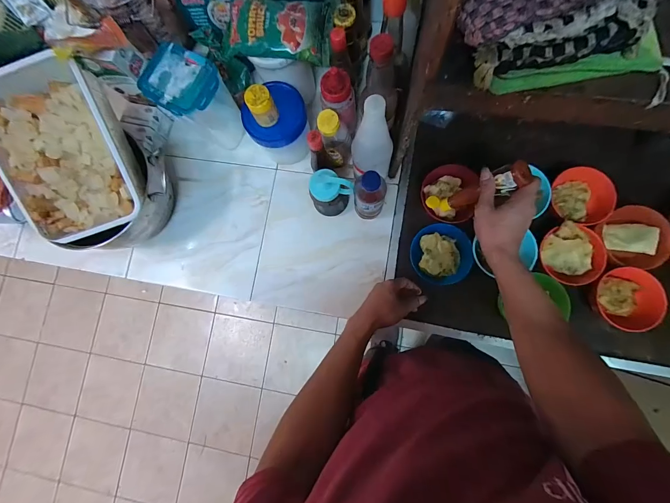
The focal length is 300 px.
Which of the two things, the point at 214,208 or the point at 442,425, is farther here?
the point at 214,208

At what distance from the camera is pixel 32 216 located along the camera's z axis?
0.56 metres

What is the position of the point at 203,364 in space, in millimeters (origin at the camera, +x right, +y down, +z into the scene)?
(-630, 543, 1432)

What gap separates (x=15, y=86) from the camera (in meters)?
0.54

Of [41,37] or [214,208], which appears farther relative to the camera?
[41,37]

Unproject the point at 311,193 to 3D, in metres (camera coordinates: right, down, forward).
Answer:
(-0.044, -0.109, 0.560)

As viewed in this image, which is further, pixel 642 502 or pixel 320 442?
pixel 320 442

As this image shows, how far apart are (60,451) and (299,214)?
71.22 inches

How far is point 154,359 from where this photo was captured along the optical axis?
1455mm

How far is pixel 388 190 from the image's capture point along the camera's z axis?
0.65 meters

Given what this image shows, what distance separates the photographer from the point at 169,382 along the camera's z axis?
1.44 m

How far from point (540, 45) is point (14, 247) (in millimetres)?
1100

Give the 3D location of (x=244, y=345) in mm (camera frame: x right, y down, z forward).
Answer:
(-430, 446, 1426)

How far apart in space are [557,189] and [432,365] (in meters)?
0.44

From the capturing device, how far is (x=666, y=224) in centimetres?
54.4

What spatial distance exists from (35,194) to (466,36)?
0.73 meters

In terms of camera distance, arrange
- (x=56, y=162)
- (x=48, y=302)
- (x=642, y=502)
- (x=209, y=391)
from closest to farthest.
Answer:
(x=642, y=502)
(x=56, y=162)
(x=209, y=391)
(x=48, y=302)

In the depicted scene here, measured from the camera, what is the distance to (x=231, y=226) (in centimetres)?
67.1

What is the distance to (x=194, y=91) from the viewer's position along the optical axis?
525mm

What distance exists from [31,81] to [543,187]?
0.97 meters

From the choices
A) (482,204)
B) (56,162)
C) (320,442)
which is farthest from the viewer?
(56,162)

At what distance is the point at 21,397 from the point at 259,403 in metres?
1.34

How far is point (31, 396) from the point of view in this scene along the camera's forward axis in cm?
158.6
